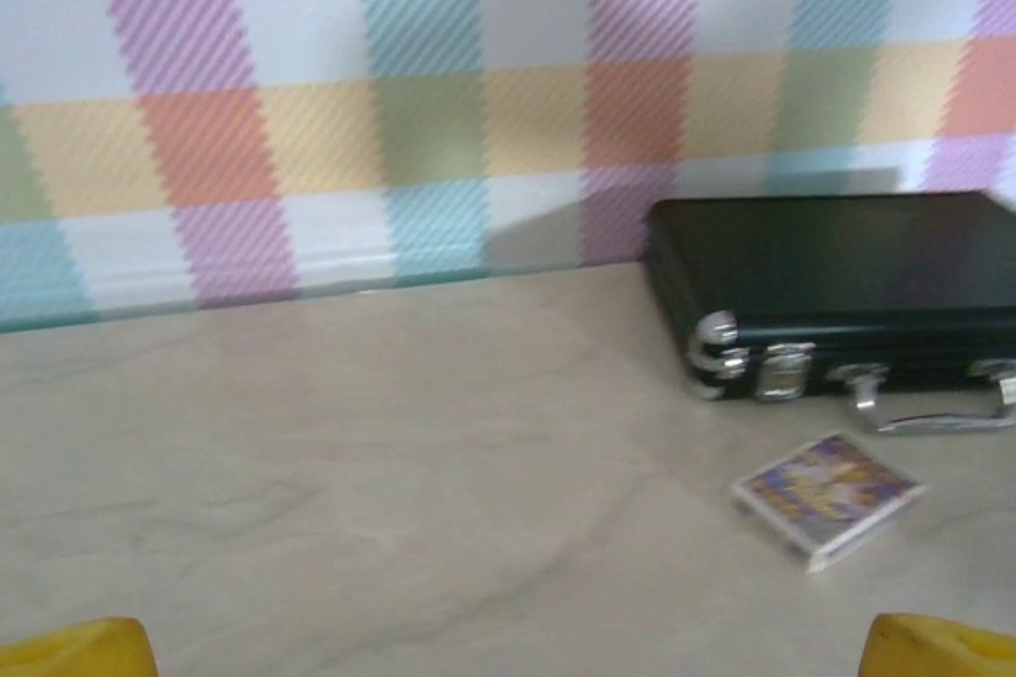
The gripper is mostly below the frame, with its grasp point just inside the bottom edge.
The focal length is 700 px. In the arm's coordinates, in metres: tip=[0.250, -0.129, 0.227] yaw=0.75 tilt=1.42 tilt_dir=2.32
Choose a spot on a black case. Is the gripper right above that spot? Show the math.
Black case: pixel (790, 295)
Where the gripper would land: below the image
Offset right in the image ≈ 0.188 m
Offset up in the image ≈ 0.352 m
Image right, in the arm's axes = (cos(yaw), sin(yaw)) = (cos(0.75), sin(0.75)) = (0.732, 0.682)
Image up, in the arm's axes = (-sin(yaw), cos(yaw)) = (-0.682, 0.732)
Move = offset right × image right + offset up × image up = 0.188 × (0.732, 0.682) + 0.352 × (-0.682, 0.732) = (-0.102, 0.386) m
New position = tip + move = (0.250, -0.129) + (-0.102, 0.386) = (0.148, 0.257) m
Length of the move = √((-0.102)² + 0.386²) = 0.399 m
Lined up (within 0.02 m)? 0.399 ≥ 0.02, so no
